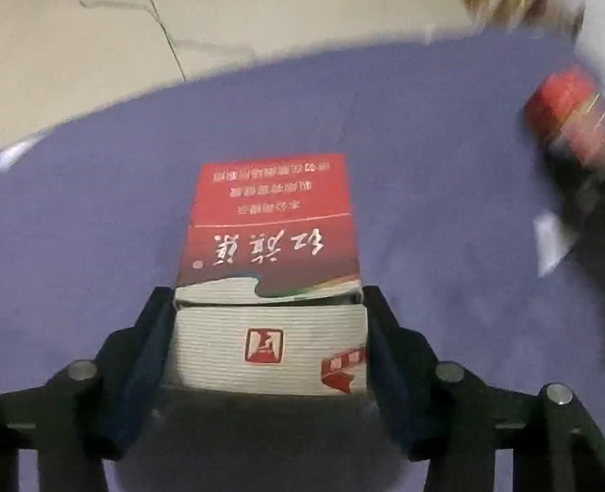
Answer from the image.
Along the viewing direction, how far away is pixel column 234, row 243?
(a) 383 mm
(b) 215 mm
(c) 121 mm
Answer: (c) 121 mm
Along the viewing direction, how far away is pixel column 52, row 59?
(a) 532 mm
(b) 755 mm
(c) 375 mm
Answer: (b) 755 mm
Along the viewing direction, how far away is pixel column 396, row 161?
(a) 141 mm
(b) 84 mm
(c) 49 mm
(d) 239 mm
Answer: (d) 239 mm
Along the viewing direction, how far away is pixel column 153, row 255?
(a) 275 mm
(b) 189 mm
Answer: (b) 189 mm
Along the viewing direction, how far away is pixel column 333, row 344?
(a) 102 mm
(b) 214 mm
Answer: (a) 102 mm
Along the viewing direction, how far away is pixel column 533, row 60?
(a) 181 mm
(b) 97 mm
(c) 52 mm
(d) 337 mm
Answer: (d) 337 mm
